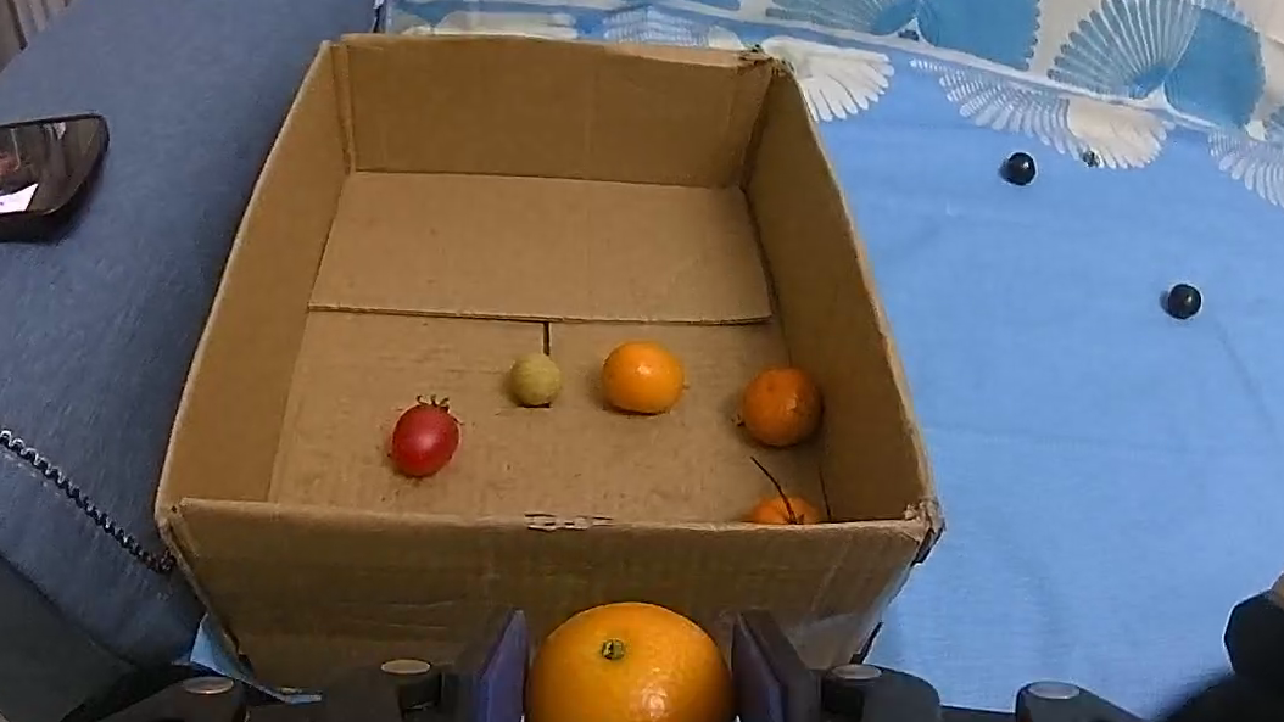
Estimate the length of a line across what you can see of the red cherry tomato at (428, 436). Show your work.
True size ≈ 3.7 cm
Endpoints: (391, 463), (455, 417)
Size in pixels = √((455 − 391)² + (463 − 417)²) = 79 px
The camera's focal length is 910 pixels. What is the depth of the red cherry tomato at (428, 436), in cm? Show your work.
Depth = focal length × true size ÷ size in pixels = 910 × 3.7 ÷ 79 = 42.6 cm
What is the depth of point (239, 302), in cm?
37.0
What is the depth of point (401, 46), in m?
0.51
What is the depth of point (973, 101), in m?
0.76
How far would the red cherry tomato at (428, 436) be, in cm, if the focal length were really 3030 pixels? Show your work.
Depth = focal length × true size ÷ size in pixels = 3030 × 3.7 ÷ 79 = 141.9 cm
